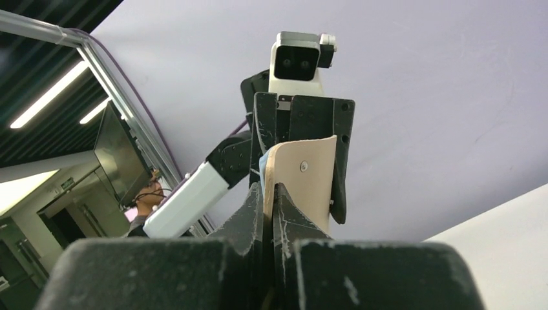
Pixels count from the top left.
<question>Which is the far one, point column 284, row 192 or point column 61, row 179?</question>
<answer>point column 61, row 179</answer>
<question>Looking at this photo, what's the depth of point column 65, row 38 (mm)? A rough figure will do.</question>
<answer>708</answer>
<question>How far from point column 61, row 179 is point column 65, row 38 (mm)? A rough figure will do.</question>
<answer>4795</answer>
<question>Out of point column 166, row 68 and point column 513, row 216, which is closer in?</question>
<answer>point column 513, row 216</answer>
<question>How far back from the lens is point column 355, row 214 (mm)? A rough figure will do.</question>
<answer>727</answer>
